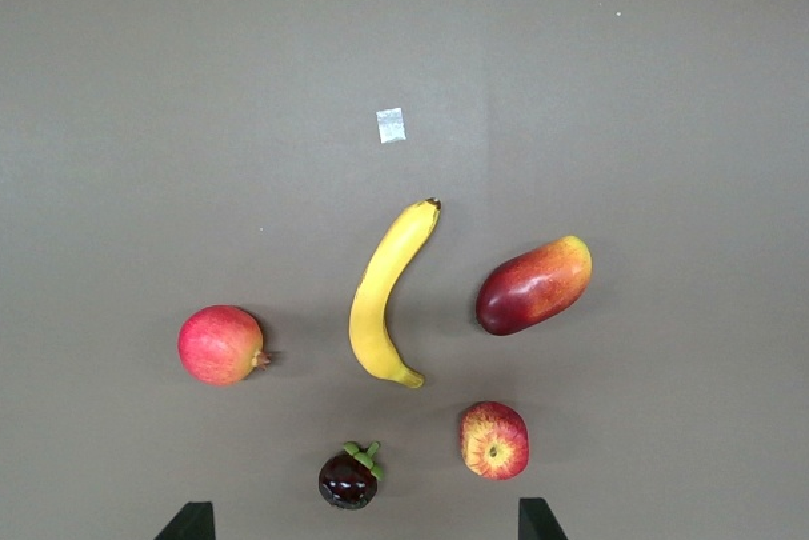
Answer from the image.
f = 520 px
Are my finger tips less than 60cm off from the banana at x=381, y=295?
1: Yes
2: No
1

